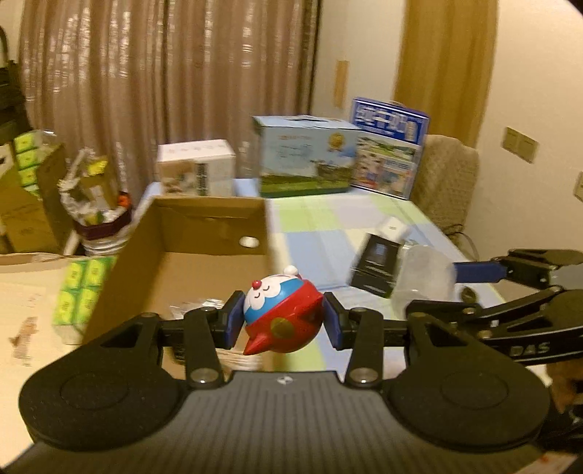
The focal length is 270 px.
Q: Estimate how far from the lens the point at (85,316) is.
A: Approximately 53.7 cm.
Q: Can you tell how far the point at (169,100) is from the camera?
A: Close to 127.3 cm.
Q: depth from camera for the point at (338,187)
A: Approximately 78.3 cm.
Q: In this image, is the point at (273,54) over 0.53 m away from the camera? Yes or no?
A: yes
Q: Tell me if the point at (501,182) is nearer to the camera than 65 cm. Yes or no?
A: no
